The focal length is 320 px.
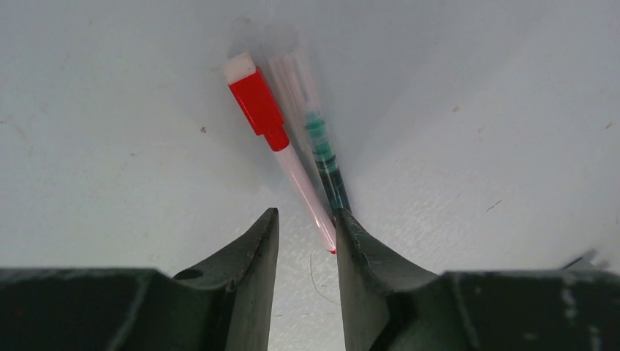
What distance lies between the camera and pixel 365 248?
3.67 inches

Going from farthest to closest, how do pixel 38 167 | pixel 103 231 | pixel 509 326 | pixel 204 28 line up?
pixel 103 231
pixel 38 167
pixel 204 28
pixel 509 326

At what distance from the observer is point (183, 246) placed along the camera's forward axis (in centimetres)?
17.0

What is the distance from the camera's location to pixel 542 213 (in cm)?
18.6

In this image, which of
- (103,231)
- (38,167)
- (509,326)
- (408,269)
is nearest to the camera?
(509,326)

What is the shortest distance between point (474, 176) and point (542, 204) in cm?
5.4

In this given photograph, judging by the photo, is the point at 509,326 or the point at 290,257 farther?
the point at 290,257

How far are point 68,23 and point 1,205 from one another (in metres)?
0.097

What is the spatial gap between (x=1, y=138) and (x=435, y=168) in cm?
19.7

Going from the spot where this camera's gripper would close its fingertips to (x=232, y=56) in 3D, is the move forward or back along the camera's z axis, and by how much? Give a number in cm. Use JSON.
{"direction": "back", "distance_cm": 2.6}

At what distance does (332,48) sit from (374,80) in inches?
0.90

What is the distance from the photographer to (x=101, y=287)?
1.31 inches

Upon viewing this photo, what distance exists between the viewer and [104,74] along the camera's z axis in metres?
0.122

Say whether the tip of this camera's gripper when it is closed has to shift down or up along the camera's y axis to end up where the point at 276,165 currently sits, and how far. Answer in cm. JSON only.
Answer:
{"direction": "up", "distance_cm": 2.3}

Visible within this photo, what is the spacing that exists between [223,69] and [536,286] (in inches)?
4.80

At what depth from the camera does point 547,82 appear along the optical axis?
0.144 metres

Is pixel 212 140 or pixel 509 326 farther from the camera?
pixel 212 140

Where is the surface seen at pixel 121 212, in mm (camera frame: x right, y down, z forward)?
(-95, 18, 155)

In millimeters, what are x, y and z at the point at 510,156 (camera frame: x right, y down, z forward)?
(103, -10, 162)

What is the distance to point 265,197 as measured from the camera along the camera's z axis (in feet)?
0.523

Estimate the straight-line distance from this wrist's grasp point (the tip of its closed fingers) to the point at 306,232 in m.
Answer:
0.028

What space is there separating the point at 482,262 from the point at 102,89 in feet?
0.748

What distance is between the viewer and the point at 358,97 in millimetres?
137

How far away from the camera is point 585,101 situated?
15.0cm

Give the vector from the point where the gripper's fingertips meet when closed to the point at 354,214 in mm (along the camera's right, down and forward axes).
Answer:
(25, 3, 22)

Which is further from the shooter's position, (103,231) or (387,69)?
(103,231)

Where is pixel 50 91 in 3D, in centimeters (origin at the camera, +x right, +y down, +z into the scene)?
(-10.4, -3.4, 12.3)
